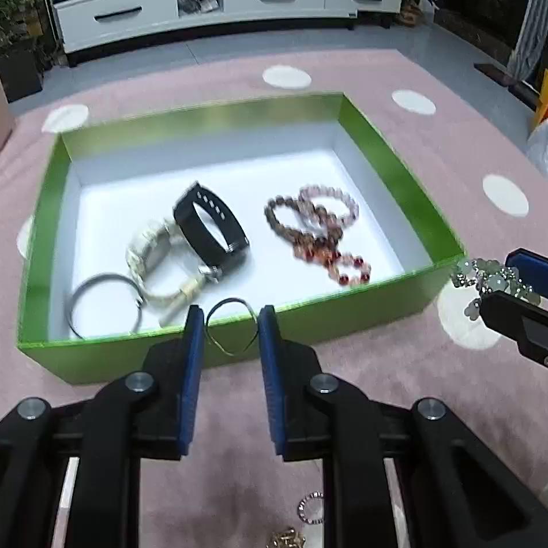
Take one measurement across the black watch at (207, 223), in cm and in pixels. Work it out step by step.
Actual span ≈ 6.2 cm
Endpoints: (185, 194), (236, 262)
Span in the image = sqrt((236 - 185)^2 + (262 - 194)^2) = 85 px
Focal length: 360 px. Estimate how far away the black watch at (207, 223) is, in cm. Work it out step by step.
Depth = focal length * actual span / span in the image = 360 * 6.2 / 85 = 26.3 cm
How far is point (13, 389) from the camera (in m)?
0.207
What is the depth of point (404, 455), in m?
0.062
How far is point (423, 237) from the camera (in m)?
0.233
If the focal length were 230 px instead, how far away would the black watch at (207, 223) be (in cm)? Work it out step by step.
Depth = focal length * actual span / span in the image = 230 * 6.2 / 85 = 16.8 cm
